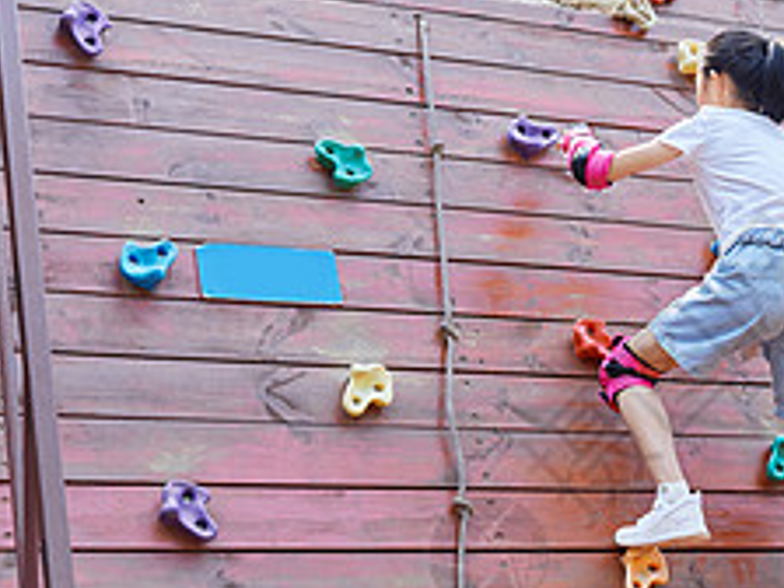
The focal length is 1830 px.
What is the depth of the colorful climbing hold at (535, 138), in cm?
376.2
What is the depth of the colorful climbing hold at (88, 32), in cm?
342.0
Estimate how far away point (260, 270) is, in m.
3.35
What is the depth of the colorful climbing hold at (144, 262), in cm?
320.9
